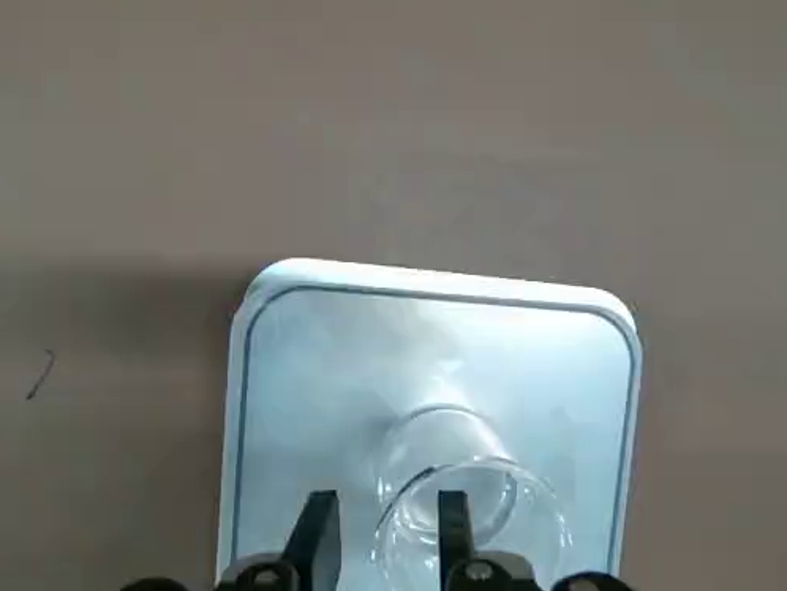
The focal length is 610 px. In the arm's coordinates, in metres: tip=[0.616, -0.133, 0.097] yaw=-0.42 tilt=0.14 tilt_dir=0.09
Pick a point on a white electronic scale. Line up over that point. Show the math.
White electronic scale: at (272, 427)
Where the gripper would land: (382, 456)
Error right in the image ≈ -0.037 m
Error up in the image ≈ 0.011 m
Image right, in the arm's axes = (cos(yaw), sin(yaw)) = (cos(-0.42), sin(-0.42)) = (0.913, -0.408)
Image up, in the arm's axes = (-sin(yaw), cos(yaw)) = (0.408, 0.913)
Move = error right × image right + error up × image up = -0.037 × (0.913, -0.408) + 0.011 × (0.408, 0.913) = (-0.029, 0.025) m
New position = tip + move = (0.616, -0.133) + (-0.029, 0.025) = (0.587, -0.108) m
Length of the move = √((-0.029)² + 0.025²) = 0.038 m
Lined up before the move (within 0.02 m)? 0.038 ≥ 0.02, so no
